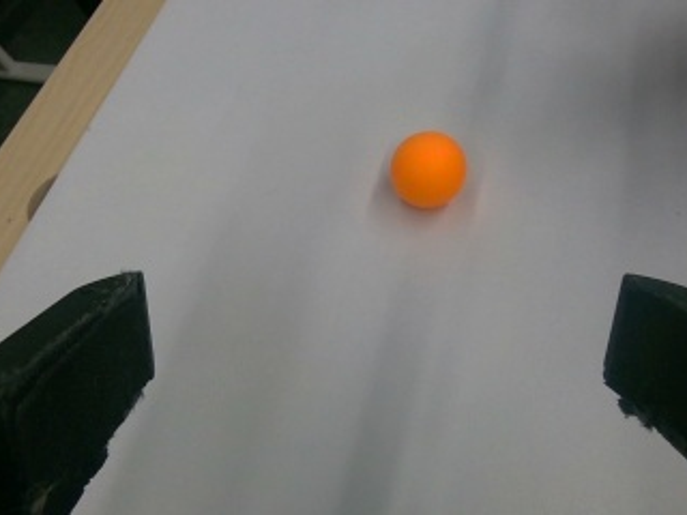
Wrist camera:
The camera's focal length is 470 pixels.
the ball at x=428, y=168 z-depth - 23 centimetres.
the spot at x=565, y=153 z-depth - 27 centimetres.
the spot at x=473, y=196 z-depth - 26 centimetres.
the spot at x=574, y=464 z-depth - 20 centimetres.
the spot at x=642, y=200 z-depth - 25 centimetres.
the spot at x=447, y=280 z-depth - 24 centimetres.
